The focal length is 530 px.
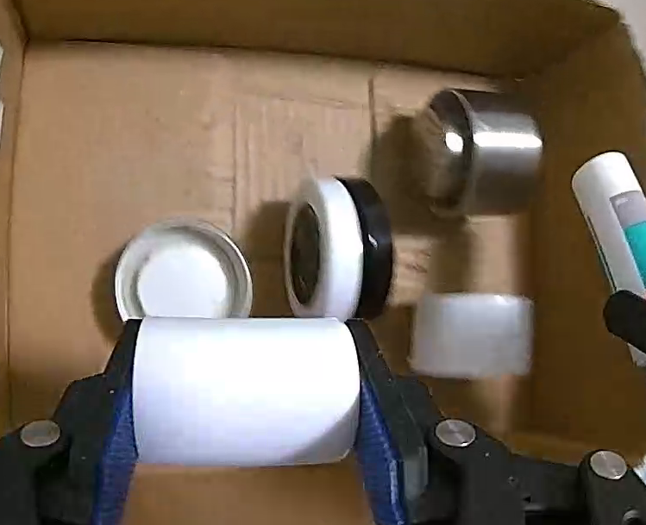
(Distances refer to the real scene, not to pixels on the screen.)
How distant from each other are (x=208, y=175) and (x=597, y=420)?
0.277 metres

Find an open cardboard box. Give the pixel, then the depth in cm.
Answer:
[33,143], 24.4 cm

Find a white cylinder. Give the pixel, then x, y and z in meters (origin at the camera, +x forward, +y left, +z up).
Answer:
(246, 388), at (0.101, 0.014, -0.025)

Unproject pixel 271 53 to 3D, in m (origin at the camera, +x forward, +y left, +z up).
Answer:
(0.290, 0.028, 0.121)

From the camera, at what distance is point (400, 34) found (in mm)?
280

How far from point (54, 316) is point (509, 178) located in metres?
0.246

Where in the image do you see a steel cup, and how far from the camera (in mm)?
[488, 150], 252 mm

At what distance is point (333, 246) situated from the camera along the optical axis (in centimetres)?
22.7

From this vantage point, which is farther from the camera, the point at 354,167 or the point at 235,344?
the point at 354,167

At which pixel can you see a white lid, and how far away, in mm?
[183, 281], 246 mm

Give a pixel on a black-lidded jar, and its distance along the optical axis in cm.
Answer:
[339,251], 22.7 cm

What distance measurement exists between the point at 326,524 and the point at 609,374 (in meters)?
0.187

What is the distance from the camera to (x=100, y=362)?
0.255 metres

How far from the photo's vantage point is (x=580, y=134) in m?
0.301

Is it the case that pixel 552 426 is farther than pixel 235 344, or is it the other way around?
pixel 552 426

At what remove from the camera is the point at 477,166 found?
0.832 ft

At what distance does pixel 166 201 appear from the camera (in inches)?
10.61

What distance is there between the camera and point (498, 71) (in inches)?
13.08

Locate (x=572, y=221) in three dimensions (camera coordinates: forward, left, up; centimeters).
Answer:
(31.5, -16.2, 2.1)

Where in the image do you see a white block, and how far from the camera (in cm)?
(472, 337), 25.6 cm

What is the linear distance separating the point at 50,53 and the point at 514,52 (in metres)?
0.281

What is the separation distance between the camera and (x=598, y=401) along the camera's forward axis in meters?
0.289
